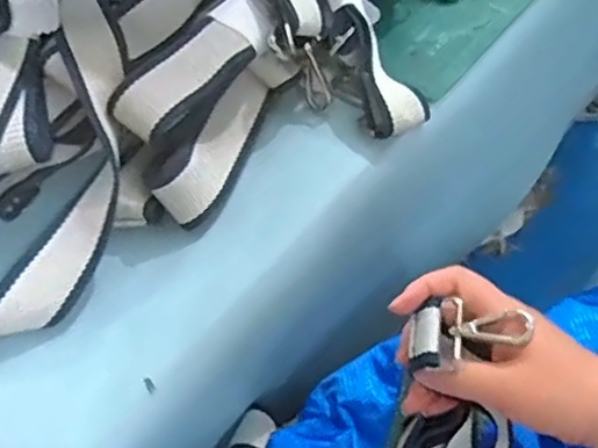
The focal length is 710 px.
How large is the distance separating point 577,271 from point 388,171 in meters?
0.817

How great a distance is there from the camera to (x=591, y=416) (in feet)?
1.201

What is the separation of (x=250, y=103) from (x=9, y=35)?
0.484 ft

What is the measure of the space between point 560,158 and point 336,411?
2.748ft

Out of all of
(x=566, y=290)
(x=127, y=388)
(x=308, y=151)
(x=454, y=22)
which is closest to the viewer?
(x=127, y=388)

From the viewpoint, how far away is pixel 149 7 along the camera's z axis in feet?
1.481

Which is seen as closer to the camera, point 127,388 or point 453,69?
point 127,388

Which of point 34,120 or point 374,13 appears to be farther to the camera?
point 374,13

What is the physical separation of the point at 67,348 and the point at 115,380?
0.104 feet

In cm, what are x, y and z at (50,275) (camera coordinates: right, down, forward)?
(-13.4, 2.8, 40.6)

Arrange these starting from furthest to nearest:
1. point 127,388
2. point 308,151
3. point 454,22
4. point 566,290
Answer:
point 566,290 → point 454,22 → point 308,151 → point 127,388

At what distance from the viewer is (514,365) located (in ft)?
1.208

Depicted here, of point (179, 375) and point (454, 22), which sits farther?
point (454, 22)

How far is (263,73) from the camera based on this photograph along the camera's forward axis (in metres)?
0.465

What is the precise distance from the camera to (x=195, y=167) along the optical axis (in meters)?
0.430

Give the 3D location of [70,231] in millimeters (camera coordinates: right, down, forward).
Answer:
(-126, 4, 411)

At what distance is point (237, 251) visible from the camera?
42.0cm

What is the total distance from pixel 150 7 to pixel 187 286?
0.179 m

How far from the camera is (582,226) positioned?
1.151m

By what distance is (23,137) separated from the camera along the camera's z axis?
1.327 ft

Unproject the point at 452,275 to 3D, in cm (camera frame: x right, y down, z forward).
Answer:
(8.9, 3.0, 40.3)

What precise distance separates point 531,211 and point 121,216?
0.895 m

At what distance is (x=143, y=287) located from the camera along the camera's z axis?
40.8 centimetres
